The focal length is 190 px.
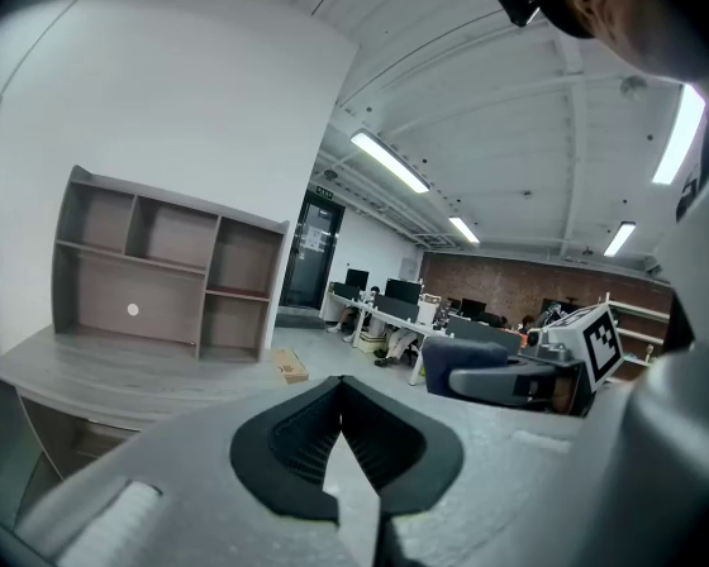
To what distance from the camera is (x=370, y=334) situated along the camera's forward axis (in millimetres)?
3286

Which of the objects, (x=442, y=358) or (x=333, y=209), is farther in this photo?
(x=333, y=209)

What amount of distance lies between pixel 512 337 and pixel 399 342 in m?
1.671

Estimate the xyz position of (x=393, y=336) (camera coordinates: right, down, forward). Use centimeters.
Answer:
(63.3, 85.7, 303.8)

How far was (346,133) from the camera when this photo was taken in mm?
1839

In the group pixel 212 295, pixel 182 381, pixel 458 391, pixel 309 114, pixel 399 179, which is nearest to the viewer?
pixel 458 391

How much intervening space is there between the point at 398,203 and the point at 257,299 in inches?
135.89

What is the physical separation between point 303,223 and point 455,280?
4.108 metres

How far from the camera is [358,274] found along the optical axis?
3625 millimetres

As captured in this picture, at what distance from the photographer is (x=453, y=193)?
280.9cm

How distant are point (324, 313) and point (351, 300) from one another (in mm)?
898

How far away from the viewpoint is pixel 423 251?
555.1cm

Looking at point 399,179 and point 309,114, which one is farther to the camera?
point 399,179

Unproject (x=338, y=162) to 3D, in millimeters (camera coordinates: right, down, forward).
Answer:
(-207, -1690, 2401)

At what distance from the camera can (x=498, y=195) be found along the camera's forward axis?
2423 millimetres

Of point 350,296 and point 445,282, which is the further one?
point 445,282

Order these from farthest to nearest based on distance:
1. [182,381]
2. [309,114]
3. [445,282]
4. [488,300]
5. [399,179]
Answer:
[445,282], [488,300], [399,179], [309,114], [182,381]

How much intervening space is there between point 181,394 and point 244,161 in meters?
0.911

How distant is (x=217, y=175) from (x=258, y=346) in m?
0.761

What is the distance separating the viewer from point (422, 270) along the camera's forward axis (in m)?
5.594

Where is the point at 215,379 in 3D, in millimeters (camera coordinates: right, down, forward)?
(-469, 328, 521)

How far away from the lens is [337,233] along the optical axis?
13.154ft

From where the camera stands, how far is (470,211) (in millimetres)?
3208
